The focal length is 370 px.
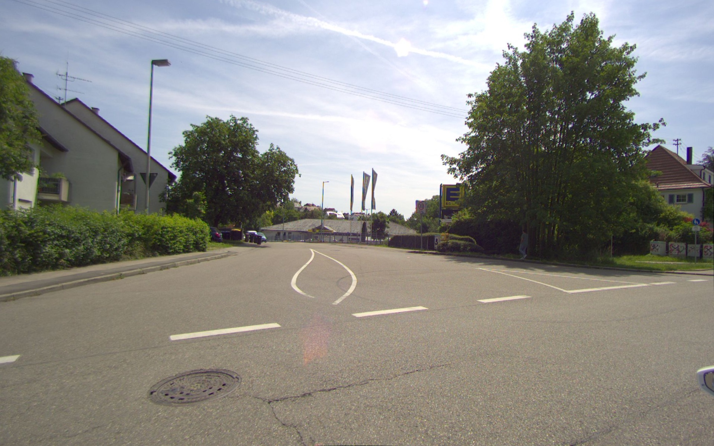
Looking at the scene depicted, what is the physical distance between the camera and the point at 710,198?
39.6 m

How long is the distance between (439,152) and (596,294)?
18116 millimetres

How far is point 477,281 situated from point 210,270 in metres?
8.24

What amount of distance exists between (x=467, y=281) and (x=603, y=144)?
769 inches

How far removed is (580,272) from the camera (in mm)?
13467

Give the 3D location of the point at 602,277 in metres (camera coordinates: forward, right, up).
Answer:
(12.47, 8.29, -1.69)

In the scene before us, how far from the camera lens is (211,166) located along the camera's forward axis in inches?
1388

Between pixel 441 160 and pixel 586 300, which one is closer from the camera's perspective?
pixel 586 300

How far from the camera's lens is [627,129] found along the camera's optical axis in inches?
770

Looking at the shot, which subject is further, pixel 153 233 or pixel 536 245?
pixel 536 245

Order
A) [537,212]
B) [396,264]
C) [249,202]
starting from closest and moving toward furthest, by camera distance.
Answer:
1. [396,264]
2. [537,212]
3. [249,202]

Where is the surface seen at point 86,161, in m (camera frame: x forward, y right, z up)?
(24.71, -18.46, 4.18)

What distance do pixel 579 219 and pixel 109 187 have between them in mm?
31729

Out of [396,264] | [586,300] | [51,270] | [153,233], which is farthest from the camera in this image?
[153,233]

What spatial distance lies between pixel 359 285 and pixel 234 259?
28.1 feet

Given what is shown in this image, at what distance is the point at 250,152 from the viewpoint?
114 feet

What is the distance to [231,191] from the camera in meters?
32.9

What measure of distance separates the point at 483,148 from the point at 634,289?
13781 millimetres

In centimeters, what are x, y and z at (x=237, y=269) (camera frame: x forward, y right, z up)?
(1230, -412, -142)

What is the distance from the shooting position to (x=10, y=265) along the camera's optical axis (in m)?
9.60

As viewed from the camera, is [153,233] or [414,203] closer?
[153,233]

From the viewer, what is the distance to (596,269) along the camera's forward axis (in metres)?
15.1

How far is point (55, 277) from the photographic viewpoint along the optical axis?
29.8 ft
